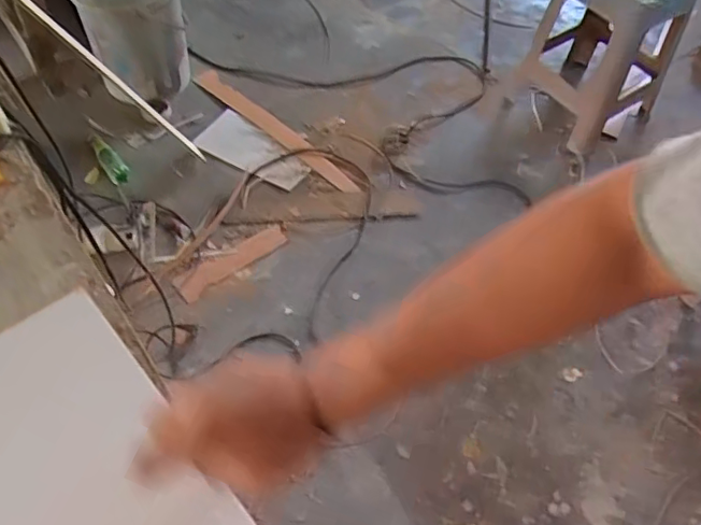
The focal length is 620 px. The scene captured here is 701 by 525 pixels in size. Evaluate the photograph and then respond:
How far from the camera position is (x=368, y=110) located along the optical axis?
192.9cm

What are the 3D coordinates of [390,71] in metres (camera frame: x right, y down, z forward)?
(0.134, -0.634, 2.052)

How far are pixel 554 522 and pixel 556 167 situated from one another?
1.05 metres

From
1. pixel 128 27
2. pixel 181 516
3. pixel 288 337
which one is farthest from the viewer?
pixel 128 27

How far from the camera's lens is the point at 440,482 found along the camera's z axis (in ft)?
4.21

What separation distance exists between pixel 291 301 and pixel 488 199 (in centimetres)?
64.3

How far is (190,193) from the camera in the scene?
1800 millimetres

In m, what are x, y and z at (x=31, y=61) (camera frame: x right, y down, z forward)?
(-0.988, -0.621, 1.915)

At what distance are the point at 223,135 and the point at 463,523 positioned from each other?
128.4 cm

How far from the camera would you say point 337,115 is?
193.0cm

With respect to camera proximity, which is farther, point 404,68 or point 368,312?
point 404,68

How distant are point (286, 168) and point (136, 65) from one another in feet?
1.85

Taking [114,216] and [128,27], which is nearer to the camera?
[114,216]

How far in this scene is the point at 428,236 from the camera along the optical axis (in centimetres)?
171.0

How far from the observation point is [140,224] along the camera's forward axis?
159.4 centimetres

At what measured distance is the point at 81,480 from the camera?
45.1 centimetres

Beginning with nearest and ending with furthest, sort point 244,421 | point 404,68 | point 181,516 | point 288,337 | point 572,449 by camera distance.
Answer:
point 244,421
point 181,516
point 572,449
point 288,337
point 404,68

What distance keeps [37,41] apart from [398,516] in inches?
67.97

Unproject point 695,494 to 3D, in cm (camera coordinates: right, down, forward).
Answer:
(72.3, 48.6, 129.7)

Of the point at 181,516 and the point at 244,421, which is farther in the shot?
the point at 181,516

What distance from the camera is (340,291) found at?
1.58 meters

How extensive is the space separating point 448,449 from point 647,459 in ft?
1.45

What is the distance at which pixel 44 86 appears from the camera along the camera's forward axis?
6.447 ft
